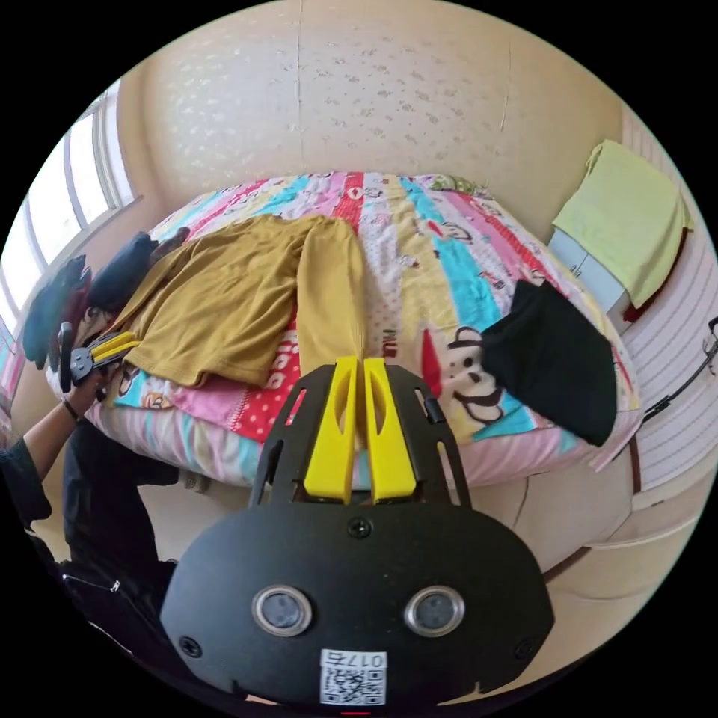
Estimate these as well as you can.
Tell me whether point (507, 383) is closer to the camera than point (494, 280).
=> yes
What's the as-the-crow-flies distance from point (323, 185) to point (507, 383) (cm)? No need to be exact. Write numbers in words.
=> one hundred fifty-two centimetres
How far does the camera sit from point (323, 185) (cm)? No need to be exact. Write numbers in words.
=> one hundred eight centimetres
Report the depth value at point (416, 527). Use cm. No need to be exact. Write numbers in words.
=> four centimetres
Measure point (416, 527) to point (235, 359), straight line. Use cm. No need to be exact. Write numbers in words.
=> thirty-three centimetres
